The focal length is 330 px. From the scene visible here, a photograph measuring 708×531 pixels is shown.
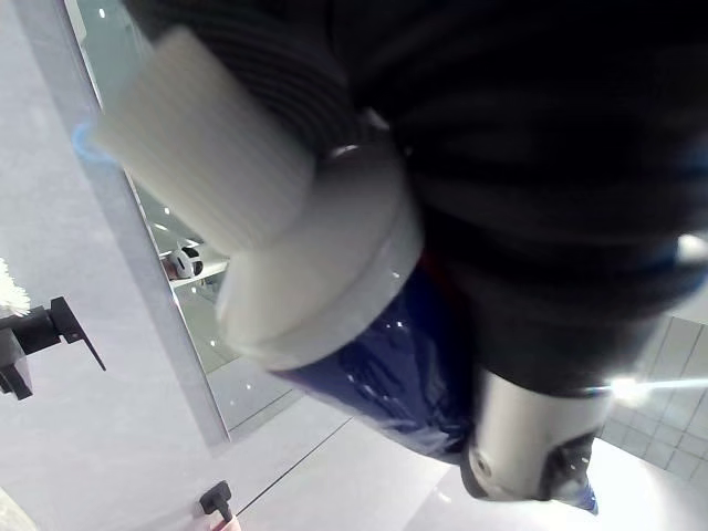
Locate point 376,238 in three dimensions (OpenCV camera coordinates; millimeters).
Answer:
(3, -8, 66)

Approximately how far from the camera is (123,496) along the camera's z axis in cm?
55.0

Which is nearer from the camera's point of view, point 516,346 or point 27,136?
point 516,346

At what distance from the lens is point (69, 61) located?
0.379 metres

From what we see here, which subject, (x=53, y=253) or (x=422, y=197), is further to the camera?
(x=53, y=253)

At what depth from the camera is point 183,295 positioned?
546 millimetres

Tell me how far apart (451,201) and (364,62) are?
1.14 inches

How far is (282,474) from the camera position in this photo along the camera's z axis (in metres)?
0.838

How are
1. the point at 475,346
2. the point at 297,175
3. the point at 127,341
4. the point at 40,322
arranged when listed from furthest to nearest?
the point at 127,341
the point at 40,322
the point at 475,346
the point at 297,175

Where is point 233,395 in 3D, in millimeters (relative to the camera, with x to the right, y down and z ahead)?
(-259, 238, 673)

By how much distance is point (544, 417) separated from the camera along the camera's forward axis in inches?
3.12

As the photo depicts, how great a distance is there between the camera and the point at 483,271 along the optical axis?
65 mm

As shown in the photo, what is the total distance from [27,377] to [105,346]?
17.2cm

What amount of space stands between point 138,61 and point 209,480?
73.8 centimetres

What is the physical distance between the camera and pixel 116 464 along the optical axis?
532 millimetres

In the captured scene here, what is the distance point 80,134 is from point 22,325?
0.764ft

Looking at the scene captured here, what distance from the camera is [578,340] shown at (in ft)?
0.210

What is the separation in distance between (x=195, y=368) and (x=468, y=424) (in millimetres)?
614

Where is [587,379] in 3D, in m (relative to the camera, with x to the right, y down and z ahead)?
(0.048, 0.022, 0.071)

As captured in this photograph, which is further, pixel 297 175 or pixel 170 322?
pixel 170 322

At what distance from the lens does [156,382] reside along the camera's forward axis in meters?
0.550

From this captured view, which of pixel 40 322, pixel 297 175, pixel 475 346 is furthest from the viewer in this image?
pixel 40 322

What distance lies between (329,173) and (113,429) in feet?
2.103
